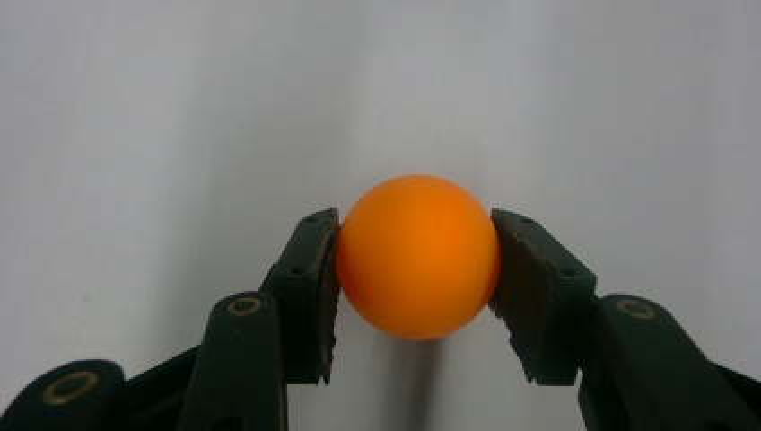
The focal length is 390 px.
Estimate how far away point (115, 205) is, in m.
0.162
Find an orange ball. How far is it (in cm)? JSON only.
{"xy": [419, 245], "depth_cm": 7.5}
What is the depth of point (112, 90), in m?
0.169
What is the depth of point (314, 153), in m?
0.157
